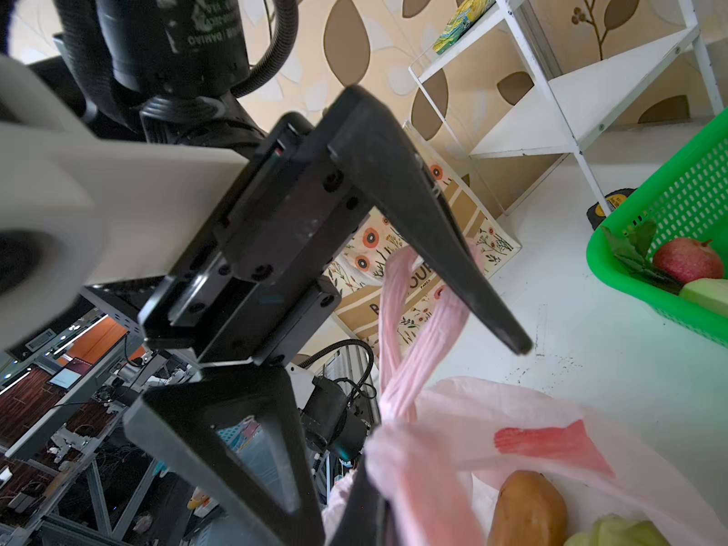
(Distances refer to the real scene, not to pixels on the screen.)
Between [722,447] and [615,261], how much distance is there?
0.166 m

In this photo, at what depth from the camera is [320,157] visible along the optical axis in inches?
3.71

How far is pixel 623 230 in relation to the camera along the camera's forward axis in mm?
321

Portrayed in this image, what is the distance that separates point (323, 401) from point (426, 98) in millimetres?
611

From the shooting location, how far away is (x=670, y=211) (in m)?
0.317

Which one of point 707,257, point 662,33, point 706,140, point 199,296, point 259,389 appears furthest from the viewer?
point 662,33

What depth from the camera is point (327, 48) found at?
0.614 meters

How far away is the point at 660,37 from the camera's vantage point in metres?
0.445

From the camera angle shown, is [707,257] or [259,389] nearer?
[259,389]

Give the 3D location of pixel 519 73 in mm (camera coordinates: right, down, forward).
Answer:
(363, -434, 669)

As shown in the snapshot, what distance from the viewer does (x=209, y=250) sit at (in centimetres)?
11.7

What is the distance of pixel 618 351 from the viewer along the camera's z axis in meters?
0.327

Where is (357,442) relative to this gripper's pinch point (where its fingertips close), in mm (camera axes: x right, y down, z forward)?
(-15, 205, 399)

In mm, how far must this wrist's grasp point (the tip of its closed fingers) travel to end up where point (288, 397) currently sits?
74

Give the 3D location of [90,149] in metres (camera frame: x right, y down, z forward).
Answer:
(-0.054, -0.023, 0.065)

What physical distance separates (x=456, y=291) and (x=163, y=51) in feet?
0.447

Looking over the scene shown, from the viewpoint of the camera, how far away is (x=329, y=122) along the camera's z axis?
0.298 feet

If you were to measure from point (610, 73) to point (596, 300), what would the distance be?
314mm

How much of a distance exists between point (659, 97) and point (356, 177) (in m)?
0.738

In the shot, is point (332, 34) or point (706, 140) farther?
point (332, 34)

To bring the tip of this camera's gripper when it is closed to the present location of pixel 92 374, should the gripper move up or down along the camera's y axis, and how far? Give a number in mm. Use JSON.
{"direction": "down", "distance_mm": 202}

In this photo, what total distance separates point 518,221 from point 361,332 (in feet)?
1.304

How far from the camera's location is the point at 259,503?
0.107 metres

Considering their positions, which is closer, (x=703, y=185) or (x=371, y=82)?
(x=703, y=185)

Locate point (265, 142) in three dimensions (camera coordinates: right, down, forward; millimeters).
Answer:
(-32, -41, 104)

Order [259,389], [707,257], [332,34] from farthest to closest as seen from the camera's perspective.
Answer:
[332,34] > [707,257] > [259,389]

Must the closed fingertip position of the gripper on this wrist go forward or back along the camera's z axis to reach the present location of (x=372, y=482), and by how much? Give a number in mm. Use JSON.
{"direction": "back", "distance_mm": 26}
